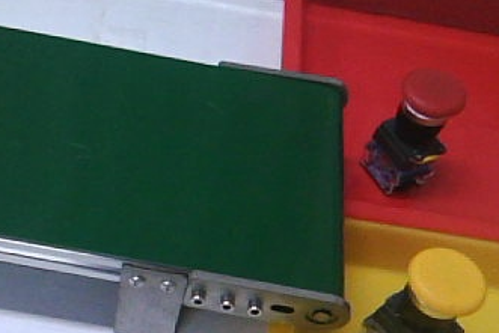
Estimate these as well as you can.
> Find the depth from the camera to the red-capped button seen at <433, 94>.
The camera is 43.4cm from the red-capped button seen at <433, 94>.
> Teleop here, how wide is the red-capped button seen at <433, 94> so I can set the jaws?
About 3.5cm, judging by the image.
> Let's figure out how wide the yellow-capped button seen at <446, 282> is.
About 3.6cm, judging by the image.
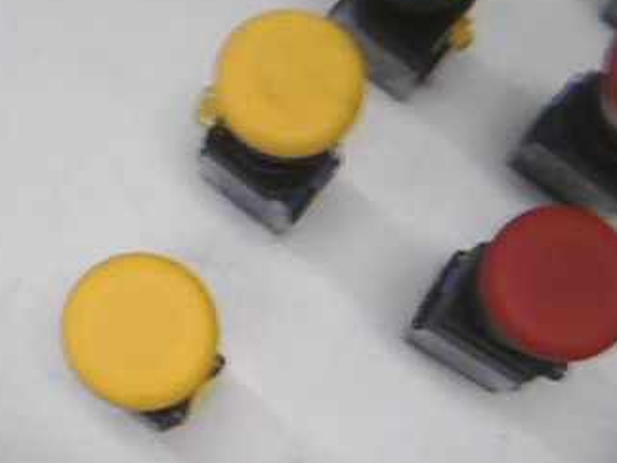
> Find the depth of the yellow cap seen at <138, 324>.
The camera is 22.3cm from the yellow cap seen at <138, 324>.
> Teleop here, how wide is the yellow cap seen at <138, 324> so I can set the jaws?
About 3.7cm, judging by the image.
